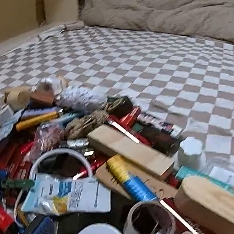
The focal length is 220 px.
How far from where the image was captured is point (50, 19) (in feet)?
3.867

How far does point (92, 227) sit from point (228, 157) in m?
0.207

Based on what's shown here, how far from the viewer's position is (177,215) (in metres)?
0.188

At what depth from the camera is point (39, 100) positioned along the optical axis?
377 mm

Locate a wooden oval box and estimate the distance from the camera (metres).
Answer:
(214, 204), 0.175 metres

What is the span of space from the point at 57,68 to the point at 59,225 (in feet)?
1.670

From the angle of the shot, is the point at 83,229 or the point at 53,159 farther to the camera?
the point at 53,159

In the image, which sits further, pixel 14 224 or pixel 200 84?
pixel 200 84

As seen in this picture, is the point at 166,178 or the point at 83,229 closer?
the point at 83,229

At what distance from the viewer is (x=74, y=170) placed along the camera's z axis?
10.61 inches

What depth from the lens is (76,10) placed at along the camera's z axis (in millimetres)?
1082

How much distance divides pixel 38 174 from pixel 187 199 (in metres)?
0.181

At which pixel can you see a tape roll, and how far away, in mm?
(150, 225), 183 mm

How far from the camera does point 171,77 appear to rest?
531 mm

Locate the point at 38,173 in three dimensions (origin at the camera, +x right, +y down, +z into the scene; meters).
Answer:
(-0.100, 0.068, 0.260)

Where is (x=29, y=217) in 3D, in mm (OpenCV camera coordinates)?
(-94, 98, 199)

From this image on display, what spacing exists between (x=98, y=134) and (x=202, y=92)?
10.57 inches

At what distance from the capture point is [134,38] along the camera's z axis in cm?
88.1

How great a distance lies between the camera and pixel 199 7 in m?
0.896
